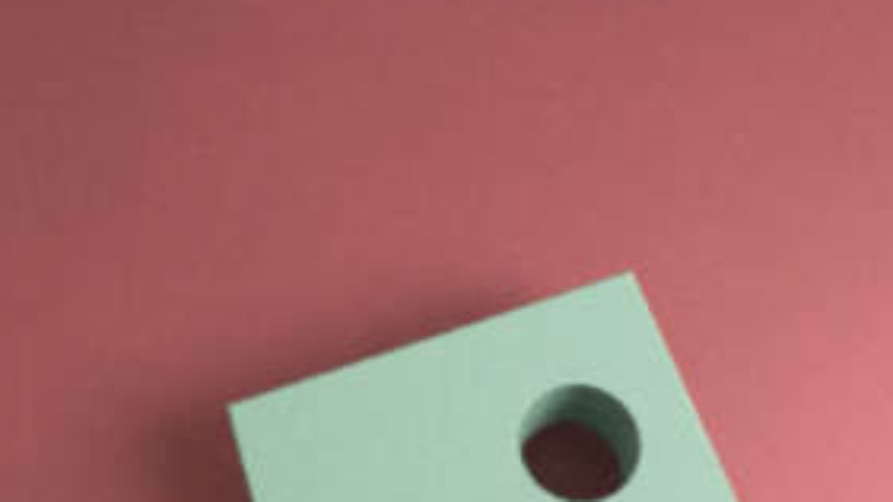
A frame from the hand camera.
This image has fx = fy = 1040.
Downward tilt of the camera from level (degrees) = 66
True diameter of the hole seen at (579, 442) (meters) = 0.019
